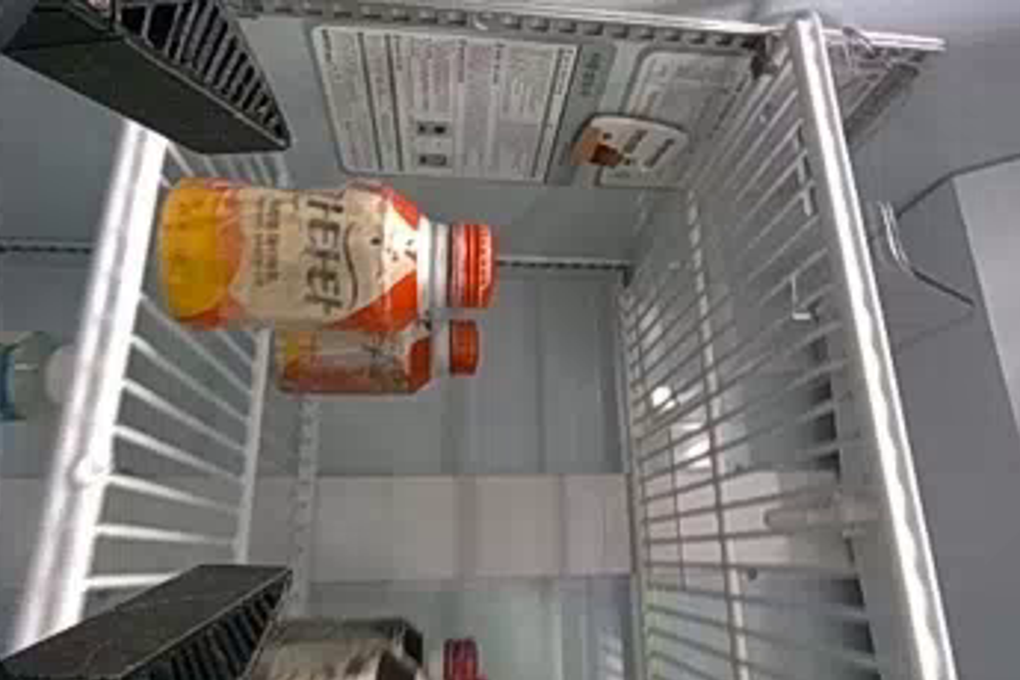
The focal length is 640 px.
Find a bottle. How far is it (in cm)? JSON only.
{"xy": [320, 258], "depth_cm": 24.6}
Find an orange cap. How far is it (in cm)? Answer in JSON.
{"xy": [474, 243], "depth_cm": 26.8}
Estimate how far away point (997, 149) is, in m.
0.440
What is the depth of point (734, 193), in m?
0.378
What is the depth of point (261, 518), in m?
0.463
